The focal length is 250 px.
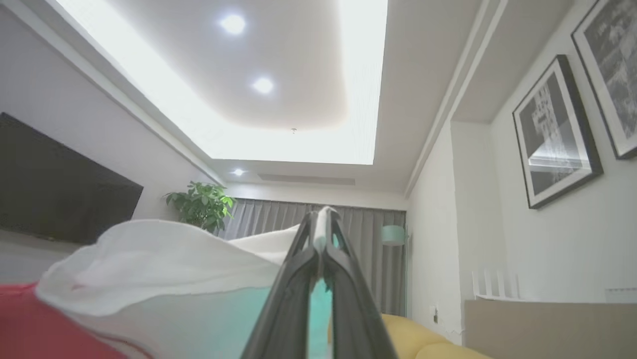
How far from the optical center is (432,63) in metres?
1.69

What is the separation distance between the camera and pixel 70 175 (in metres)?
1.91

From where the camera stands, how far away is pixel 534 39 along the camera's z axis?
1206 millimetres

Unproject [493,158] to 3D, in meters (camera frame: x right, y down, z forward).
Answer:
(1.201, -0.283, 1.665)

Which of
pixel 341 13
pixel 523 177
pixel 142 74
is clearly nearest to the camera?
pixel 523 177

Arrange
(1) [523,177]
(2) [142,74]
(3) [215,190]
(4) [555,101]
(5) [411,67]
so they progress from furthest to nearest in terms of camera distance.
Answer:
1. (3) [215,190]
2. (2) [142,74]
3. (5) [411,67]
4. (1) [523,177]
5. (4) [555,101]

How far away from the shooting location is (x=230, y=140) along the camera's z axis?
310.1cm

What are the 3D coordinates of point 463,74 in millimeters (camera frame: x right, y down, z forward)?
(955, -827, 1592)

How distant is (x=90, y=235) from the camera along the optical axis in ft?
6.81

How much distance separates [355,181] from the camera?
354.4 centimetres

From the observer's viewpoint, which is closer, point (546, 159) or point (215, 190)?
point (546, 159)

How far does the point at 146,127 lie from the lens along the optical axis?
269.6 cm

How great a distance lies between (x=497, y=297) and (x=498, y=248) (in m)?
0.33

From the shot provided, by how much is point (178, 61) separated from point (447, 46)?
2096 millimetres

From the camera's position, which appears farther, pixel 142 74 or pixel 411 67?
pixel 142 74

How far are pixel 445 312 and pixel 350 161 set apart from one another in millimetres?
1946

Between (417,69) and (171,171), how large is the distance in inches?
115.32

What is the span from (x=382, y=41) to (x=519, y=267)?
1.60 meters

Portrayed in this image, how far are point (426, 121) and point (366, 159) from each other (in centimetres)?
88.2

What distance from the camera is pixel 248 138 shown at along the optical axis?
3.00 meters

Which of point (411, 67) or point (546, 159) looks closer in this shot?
point (546, 159)

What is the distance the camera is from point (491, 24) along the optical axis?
125.4cm

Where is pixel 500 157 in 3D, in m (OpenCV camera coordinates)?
(1.194, -0.277, 1.584)
